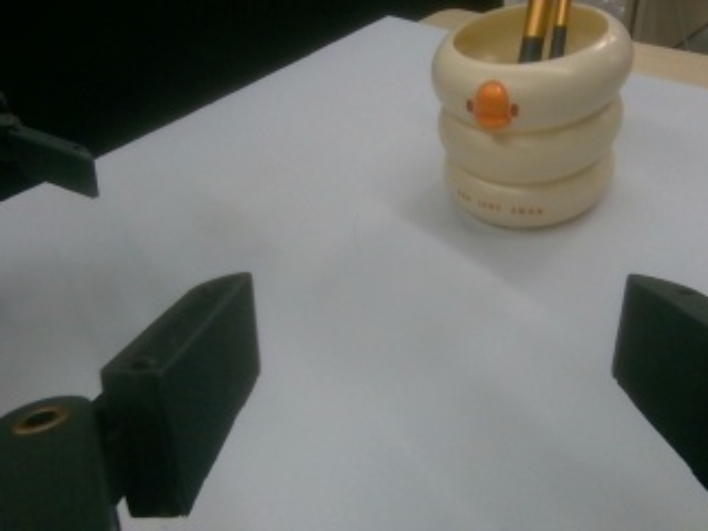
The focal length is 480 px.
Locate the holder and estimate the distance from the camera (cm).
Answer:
(529, 116), 22.2 cm

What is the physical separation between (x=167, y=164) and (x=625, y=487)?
41.5 centimetres

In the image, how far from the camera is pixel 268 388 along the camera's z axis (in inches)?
9.65

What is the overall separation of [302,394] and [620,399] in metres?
0.145

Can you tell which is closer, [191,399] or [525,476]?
[191,399]

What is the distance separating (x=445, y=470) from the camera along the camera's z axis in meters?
0.195

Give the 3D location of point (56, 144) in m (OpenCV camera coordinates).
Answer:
(-0.138, -0.056, 0.234)

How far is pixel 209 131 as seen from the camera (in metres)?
0.467

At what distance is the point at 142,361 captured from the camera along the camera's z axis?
0.068 meters

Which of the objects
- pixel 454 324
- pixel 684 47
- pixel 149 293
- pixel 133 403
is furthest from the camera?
pixel 684 47

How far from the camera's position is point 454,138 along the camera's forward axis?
0.868 ft

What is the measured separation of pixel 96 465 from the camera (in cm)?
5.5

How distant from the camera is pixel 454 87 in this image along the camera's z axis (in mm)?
240

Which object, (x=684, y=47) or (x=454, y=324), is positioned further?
(x=684, y=47)

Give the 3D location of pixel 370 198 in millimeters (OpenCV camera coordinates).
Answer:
(12, -47, 339)

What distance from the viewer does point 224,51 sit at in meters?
0.582

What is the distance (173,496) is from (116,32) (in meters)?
0.580

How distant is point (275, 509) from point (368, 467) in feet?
0.136
